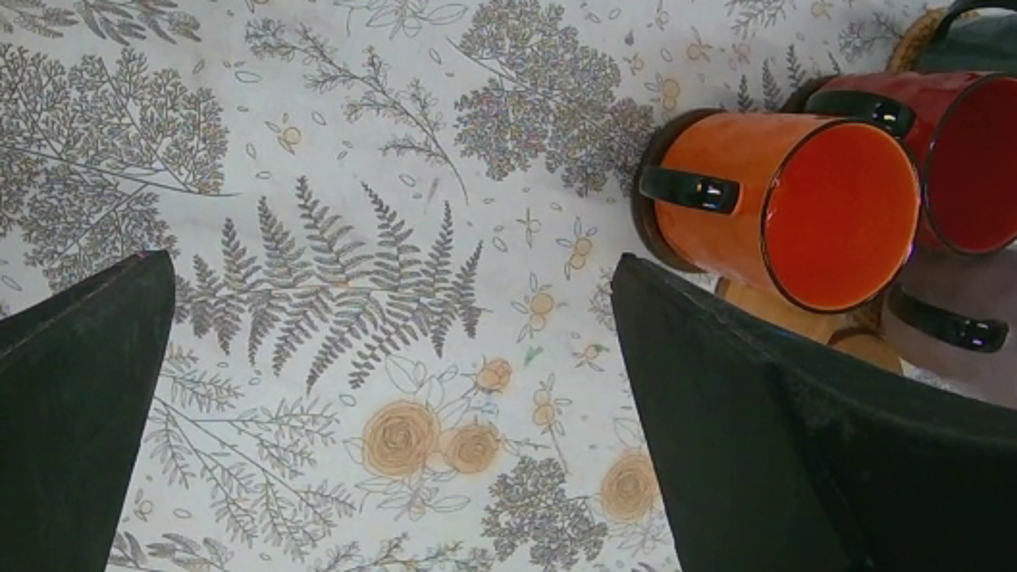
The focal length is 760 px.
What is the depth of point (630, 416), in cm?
41.8
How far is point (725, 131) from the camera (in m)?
0.361
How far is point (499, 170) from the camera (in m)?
0.373
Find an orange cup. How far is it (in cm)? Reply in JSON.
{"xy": [798, 205], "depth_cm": 39.4}
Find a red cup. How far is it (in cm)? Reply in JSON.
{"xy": [975, 156], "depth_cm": 39.3}
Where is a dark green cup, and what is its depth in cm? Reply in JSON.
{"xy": [990, 41], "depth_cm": 39.9}
